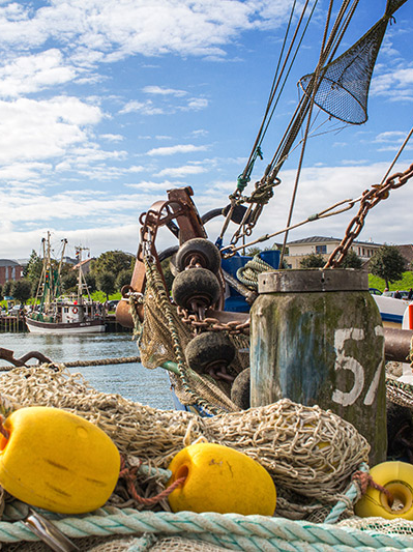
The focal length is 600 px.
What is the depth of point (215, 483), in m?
2.025
